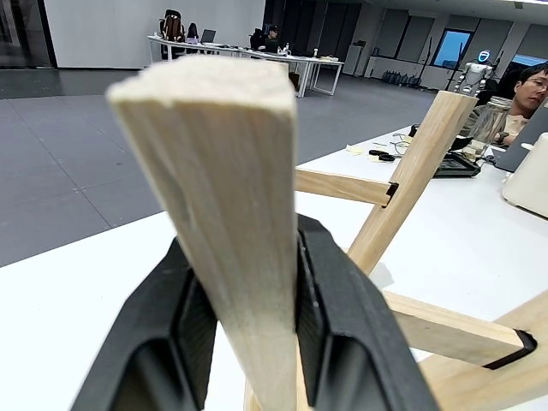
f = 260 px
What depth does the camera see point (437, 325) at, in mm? 129
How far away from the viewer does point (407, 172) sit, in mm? 191
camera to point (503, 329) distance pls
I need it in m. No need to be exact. 0.13
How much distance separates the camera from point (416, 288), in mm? 349
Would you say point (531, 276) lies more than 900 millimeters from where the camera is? no
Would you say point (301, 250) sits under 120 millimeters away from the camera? yes
